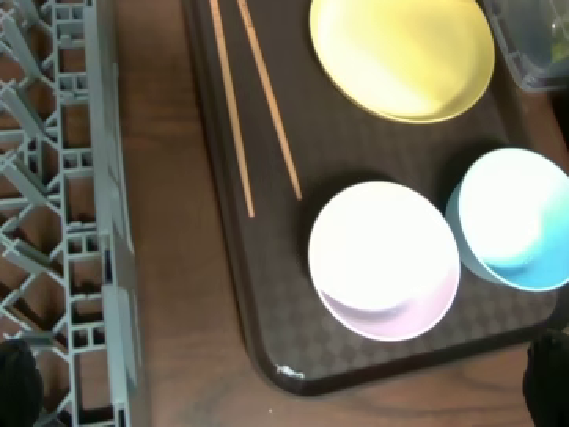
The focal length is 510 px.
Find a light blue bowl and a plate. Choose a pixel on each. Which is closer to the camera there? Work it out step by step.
Light blue bowl: pixel (516, 215), depth ≈ 45.6 cm
Plate: pixel (398, 22), depth ≈ 50.2 cm
Comparison: 45.6 < 50.2
Answer: light blue bowl
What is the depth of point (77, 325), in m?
0.36
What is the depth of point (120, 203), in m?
0.35
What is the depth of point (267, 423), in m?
0.38
